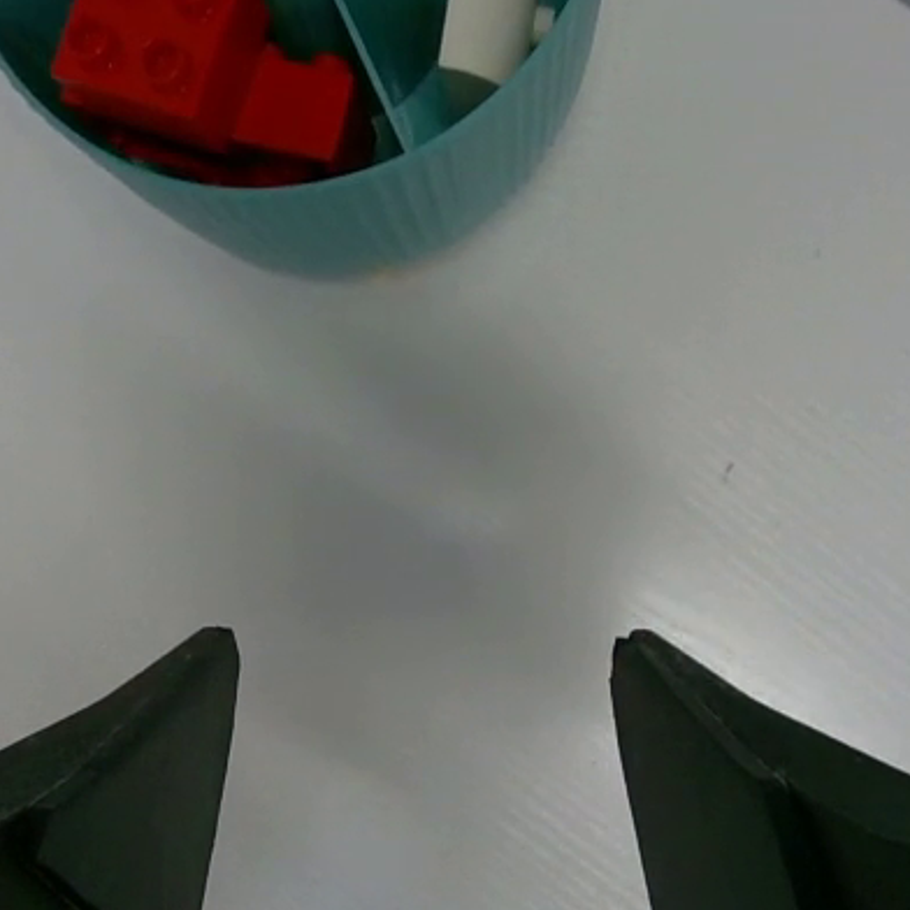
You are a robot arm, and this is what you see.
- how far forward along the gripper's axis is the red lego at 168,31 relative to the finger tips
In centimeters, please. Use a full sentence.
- The approach-axis offset between the TCP and the red lego at 168,31 is 11.0 centimeters.
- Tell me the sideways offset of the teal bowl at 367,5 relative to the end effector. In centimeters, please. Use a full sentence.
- The left-right offset of the teal bowl at 367,5 with respect to the end effector is 1.2 centimeters left.
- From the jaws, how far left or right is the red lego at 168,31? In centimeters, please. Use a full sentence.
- The side-to-side move that centers the gripper on the red lego at 168,31 is 5.0 centimeters left.
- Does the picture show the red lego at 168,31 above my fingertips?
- Yes.
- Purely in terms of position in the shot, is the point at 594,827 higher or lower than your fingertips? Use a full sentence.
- The point at 594,827 is lower in the shot.
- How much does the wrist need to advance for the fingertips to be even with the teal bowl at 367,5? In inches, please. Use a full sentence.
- Looking down the gripper's axis, the fingertips are behind the teal bowl at 367,5 by 5.5 inches.
